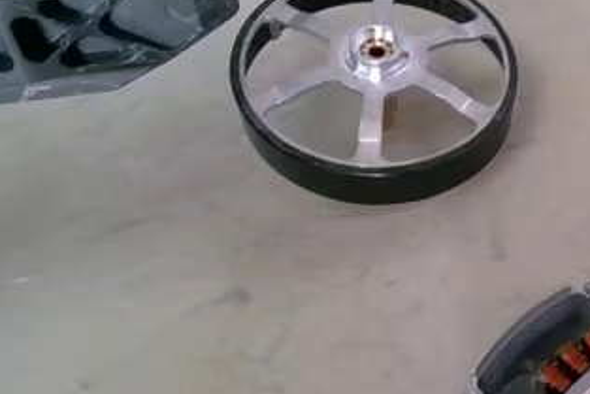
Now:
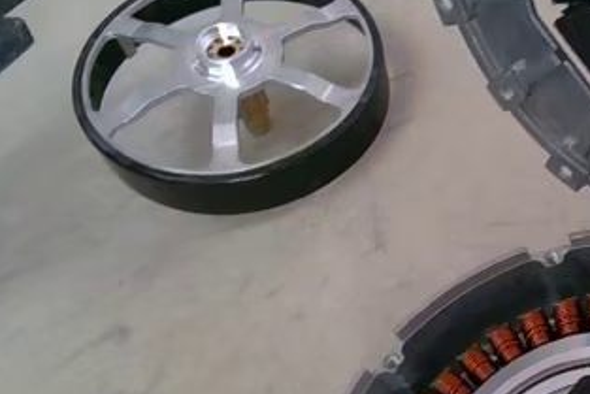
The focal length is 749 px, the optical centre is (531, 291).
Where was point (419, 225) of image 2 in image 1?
[537, 243]
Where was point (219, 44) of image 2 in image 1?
[371, 44]
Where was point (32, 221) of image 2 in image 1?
[152, 175]
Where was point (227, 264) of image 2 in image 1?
[348, 249]
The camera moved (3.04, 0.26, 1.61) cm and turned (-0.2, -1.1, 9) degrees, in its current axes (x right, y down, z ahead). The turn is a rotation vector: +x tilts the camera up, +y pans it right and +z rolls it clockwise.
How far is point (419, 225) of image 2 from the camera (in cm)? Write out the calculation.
Same point in image 1: (537, 243)
Lens distortion: small
Corrected for the turn = (537, 243) rotated by (0.2, 1.1, -9) degrees = (544, 239)
Disparity in x = 544 - 419 = 125 px
Pixels from centre = 544 - 531 = 13 px
Depth = (focal length · move right - pixels from centre · move ahead) / disparity = (749 · 3.04 - 13 · 1.61) / 125 = (2276.96 - 20.93) / 125 = 2256.03 / 125 = 18.0 cm
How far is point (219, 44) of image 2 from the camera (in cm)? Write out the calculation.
Same point in image 1: (371, 44)
Lens distortion: small
Corrected for the turn = (371, 44) rotated by (0.2, 1.1, -9) degrees = (349, 69)
Disparity in x = 349 - 219 = 130 px
Pixels from centre = 349 - 531 = -182 px
Depth = (focal length · move right - pixels from centre · move ahead) / disparity = (749 · 3.04 - (-182) · 1.61) / 130 = (2276.96 - (-293.02)) / 130 = 2569.98 / 130 = 19.8 cm
